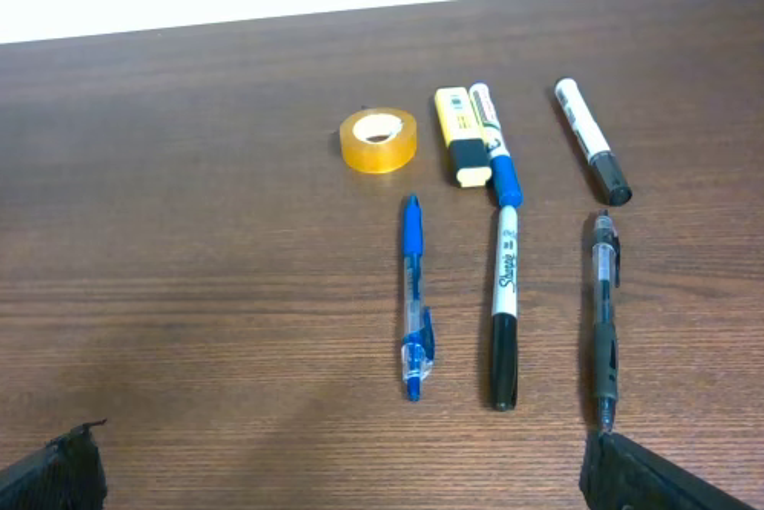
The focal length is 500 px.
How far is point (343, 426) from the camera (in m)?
0.229
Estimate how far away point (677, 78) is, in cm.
40.1
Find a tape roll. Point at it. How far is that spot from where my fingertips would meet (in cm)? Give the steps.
Where the fingertips would meet: pixel (346, 456), depth ≈ 9.5 cm
Tape roll: pixel (377, 132), depth ≈ 35.5 cm
Forward = object depth − fingertip depth = 35.5 − 9.5 = 26.0 cm
Right of the fingertips ≈ 2.1 cm
Down from the fingertips ≈ -13.6 cm
Distance = √(forward² + right² + down²) = √(26.0² + 2.1² + (-13.6)²) = 29.4 cm
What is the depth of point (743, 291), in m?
0.259
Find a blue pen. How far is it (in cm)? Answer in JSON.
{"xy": [418, 339], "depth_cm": 24.6}
